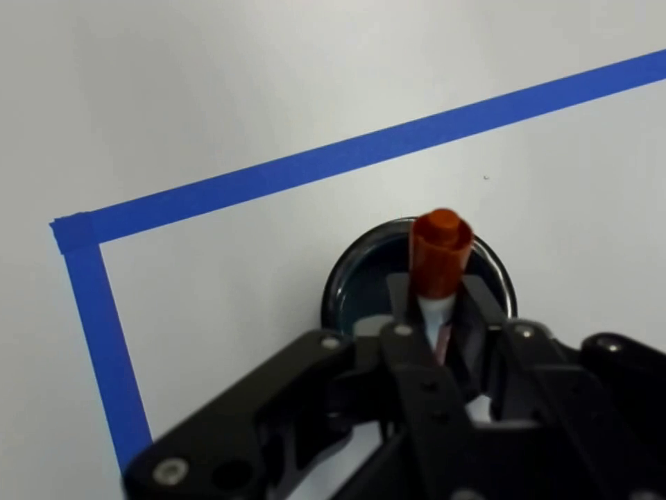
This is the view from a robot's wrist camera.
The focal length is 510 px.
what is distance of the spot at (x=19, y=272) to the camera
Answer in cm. 34.0
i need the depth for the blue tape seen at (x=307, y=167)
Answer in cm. 36.7
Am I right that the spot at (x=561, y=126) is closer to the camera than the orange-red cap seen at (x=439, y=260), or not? No
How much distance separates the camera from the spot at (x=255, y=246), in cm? 35.4
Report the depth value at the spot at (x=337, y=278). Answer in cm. 26.4
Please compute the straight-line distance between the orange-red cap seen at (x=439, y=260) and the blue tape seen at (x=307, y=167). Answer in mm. 235
